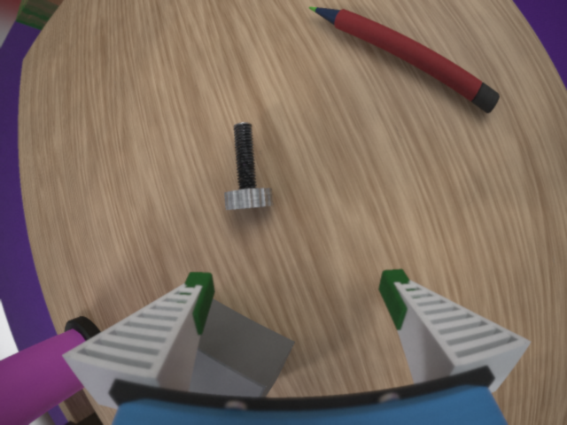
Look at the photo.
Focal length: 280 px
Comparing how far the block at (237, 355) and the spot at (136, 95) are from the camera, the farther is the spot at (136, 95).
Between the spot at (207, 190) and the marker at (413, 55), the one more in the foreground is the marker at (413, 55).
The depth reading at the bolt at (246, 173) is 16.3 cm.
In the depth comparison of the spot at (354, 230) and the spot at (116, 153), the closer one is the spot at (354, 230).
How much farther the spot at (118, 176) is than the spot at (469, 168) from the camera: 8.8 cm.
